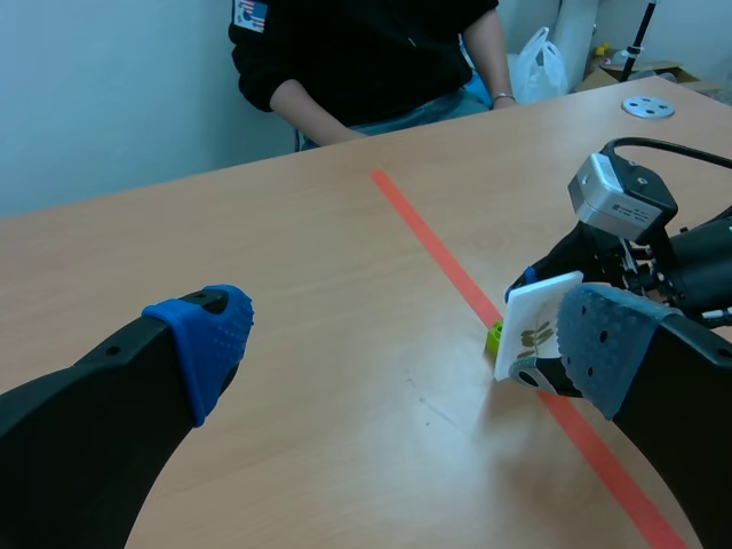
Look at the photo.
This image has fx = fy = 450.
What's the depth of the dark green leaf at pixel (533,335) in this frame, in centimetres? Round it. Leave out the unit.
32
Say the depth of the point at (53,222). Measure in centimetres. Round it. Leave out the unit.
54
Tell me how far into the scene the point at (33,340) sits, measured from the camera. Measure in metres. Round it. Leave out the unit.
0.41
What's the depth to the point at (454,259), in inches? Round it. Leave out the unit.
19
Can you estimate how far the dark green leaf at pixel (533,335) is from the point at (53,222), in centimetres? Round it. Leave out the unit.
56
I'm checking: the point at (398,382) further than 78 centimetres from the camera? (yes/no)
No
